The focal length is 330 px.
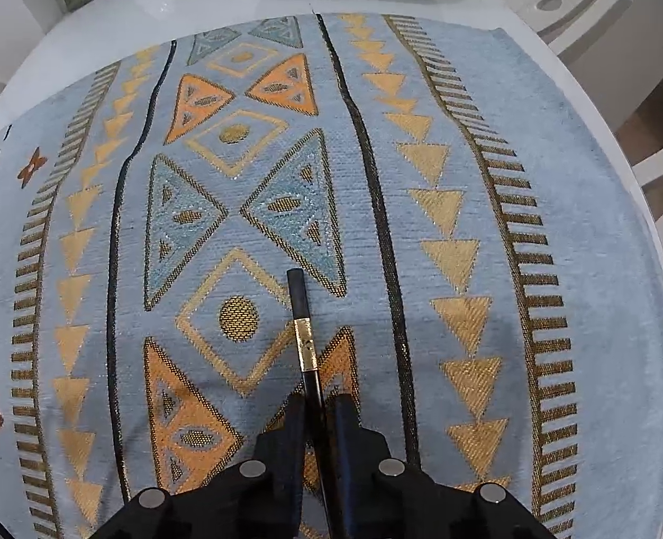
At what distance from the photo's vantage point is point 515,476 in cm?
10.5

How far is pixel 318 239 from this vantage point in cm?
14.0

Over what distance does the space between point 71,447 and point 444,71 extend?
330mm

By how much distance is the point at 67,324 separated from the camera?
0.127 meters

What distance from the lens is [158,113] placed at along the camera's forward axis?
18.3 centimetres

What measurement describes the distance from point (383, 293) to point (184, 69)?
228 mm

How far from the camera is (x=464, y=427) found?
114 mm

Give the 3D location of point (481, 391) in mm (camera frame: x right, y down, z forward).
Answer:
(64, 48, 119)

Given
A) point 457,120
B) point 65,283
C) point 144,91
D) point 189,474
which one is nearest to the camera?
point 189,474

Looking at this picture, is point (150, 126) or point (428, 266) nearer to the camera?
point (428, 266)

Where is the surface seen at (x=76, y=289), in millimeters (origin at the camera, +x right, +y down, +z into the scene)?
(-133, 5, 133)

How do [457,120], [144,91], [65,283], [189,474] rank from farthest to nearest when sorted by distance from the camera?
1. [144,91]
2. [457,120]
3. [65,283]
4. [189,474]

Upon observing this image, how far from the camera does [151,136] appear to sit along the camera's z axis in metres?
0.174

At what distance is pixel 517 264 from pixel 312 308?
98 mm

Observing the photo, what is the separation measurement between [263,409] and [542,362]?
12.5 cm

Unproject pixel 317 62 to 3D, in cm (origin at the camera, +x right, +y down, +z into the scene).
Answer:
(-0.8, -14.9, 19.8)

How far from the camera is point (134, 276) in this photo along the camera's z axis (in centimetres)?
13.5

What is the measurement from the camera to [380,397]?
4.67 inches

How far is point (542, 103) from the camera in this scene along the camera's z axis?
0.191 meters

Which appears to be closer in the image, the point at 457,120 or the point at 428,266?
the point at 428,266

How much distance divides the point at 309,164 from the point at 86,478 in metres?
0.192

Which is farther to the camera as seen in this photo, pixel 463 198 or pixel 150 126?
pixel 150 126

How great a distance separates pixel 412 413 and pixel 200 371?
0.290 ft
